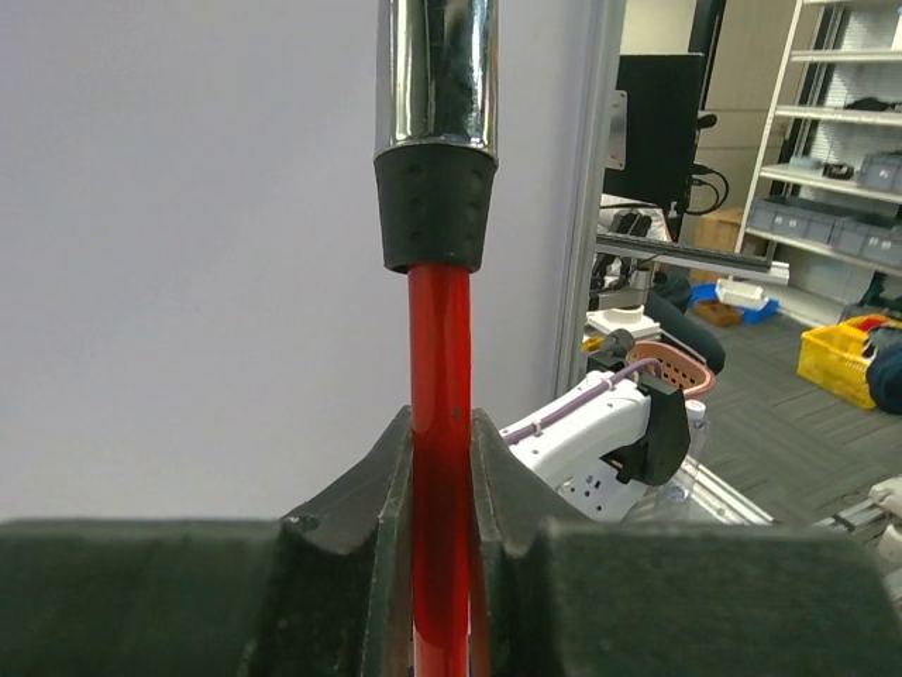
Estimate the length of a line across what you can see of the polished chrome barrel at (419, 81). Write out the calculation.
Actual size ≈ 2.2 cm
Edge pixels: (378, 81), (496, 81)
Apparent size = 496 − 378 = 118 px
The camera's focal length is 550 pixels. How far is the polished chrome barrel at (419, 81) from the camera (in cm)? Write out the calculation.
Depth = focal length × actual size / apparent size = 550 × 2.2 / 118 = 10.3 cm
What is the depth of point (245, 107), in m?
0.53
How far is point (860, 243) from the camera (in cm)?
296.3
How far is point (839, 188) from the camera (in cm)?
302.3
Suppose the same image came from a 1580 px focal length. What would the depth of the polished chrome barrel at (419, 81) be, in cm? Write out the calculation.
Depth = focal length × actual size / apparent size = 1580 × 2.2 / 118 = 29.5 cm
